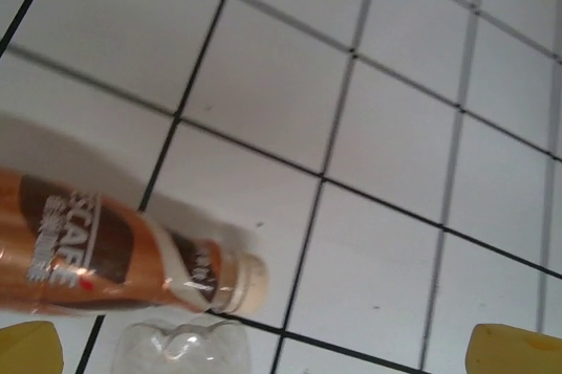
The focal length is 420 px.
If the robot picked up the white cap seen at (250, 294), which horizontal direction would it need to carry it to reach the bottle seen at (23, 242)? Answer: left
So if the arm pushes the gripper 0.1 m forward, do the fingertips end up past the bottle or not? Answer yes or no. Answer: yes
